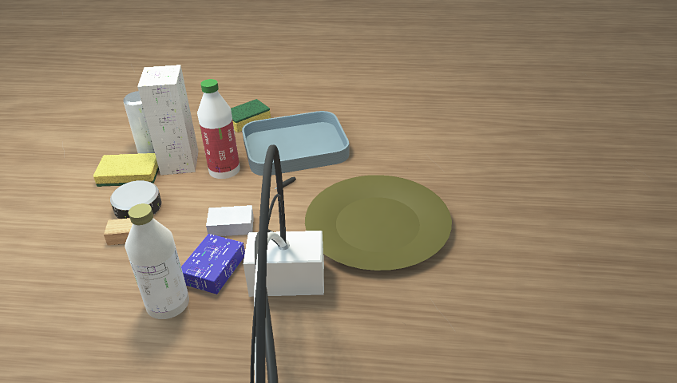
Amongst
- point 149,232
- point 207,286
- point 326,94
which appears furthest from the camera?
point 326,94

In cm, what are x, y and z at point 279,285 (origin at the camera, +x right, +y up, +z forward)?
(-9.0, -14.1, 88.5)

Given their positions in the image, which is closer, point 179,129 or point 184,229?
point 184,229

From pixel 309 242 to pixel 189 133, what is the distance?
400 millimetres

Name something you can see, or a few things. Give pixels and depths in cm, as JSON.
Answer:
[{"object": "can", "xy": [135, 196], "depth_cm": 105.2}, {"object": "tray", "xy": [296, 141], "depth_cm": 124.1}]

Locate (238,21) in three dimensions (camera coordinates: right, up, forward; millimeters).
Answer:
(-305, 520, 1792)

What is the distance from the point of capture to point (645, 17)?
1.729 meters

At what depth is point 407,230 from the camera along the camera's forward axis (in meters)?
1.008

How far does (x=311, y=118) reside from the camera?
4.235 ft

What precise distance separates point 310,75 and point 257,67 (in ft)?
0.491

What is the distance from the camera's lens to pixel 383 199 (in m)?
1.078

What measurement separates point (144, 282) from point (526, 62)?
3.685ft

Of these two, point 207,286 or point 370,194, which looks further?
point 370,194

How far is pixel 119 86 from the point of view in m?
1.469

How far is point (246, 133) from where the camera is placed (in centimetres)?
125.5

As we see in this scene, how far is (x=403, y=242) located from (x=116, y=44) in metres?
1.133

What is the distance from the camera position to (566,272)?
926 millimetres

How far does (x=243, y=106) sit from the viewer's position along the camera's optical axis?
1310 millimetres
